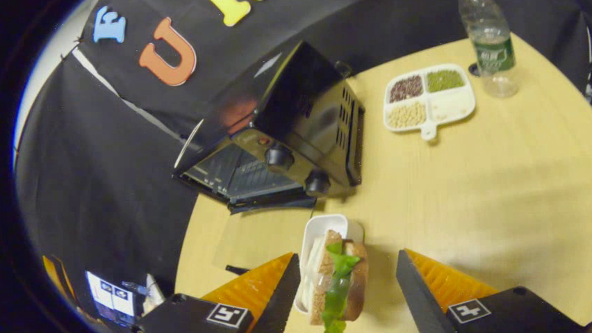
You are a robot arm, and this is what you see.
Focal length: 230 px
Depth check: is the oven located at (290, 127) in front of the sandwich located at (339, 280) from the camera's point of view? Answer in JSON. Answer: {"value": false}
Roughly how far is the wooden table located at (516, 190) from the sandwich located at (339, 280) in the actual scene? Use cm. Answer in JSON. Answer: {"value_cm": 21.7}
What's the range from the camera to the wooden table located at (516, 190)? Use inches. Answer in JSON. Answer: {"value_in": 6.0}
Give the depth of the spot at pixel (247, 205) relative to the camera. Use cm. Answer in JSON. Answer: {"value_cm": 49.3}
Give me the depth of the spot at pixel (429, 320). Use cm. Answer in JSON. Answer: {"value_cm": 6.1}
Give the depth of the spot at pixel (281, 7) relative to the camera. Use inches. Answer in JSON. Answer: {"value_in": 18.4}
